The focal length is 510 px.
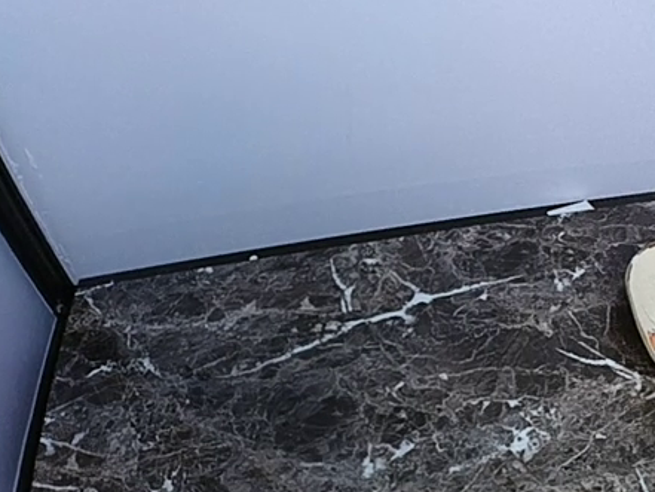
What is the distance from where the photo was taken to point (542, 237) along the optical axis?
0.50 meters

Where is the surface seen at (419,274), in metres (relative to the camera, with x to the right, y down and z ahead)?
(0.088, 0.026, 0.481)

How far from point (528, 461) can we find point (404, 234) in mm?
265

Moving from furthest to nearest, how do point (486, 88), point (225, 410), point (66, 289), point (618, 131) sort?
point (66, 289) → point (618, 131) → point (486, 88) → point (225, 410)

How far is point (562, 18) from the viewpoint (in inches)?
16.13

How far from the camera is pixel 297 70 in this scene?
426 millimetres

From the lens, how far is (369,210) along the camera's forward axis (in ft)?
1.75

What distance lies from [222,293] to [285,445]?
0.579 ft

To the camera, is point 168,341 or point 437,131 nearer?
point 168,341

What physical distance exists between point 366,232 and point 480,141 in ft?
0.50

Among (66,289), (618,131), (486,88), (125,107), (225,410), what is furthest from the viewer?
(66,289)

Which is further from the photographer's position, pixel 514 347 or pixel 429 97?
pixel 429 97

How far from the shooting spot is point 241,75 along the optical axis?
16.61 inches

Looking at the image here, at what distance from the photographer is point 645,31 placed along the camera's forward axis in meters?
0.42

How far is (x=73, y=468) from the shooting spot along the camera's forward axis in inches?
14.05

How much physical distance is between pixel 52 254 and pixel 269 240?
0.25 meters

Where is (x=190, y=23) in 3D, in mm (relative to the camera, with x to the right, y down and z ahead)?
(-111, -185, 384)

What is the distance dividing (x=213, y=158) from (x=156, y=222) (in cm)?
10.0

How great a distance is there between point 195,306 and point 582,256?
390mm

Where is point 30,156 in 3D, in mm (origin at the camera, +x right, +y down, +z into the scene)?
(-293, -92, 442)

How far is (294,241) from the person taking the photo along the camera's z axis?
54.8cm

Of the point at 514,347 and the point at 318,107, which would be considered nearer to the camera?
the point at 514,347

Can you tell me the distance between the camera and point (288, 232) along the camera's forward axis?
0.54m
